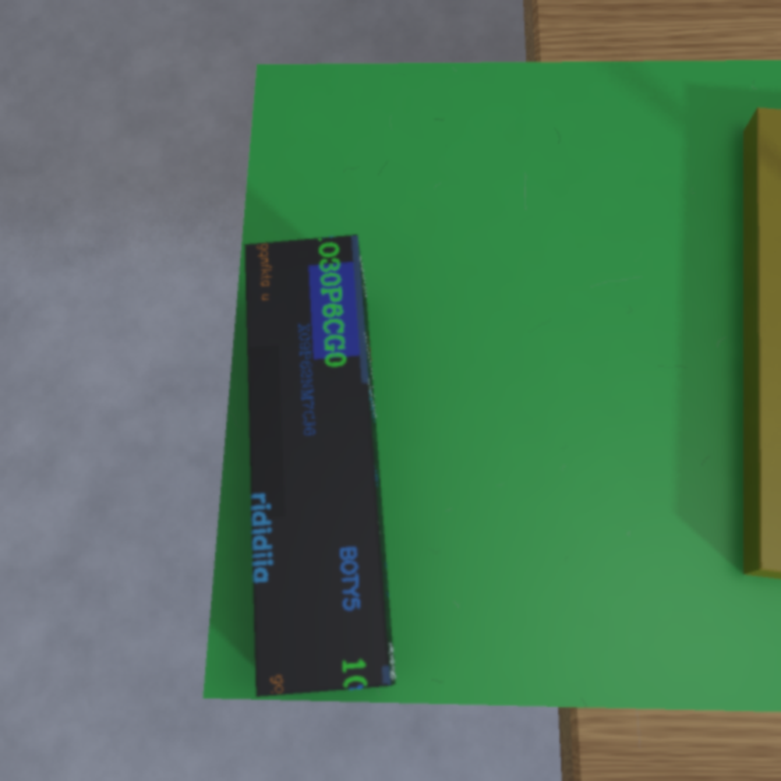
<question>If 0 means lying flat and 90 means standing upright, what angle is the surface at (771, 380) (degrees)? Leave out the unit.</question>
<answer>0</answer>
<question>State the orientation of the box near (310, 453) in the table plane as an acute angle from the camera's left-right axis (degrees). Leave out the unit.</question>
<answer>86</answer>
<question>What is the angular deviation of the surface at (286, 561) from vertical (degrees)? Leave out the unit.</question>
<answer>90</answer>
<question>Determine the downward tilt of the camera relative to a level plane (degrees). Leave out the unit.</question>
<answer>72</answer>
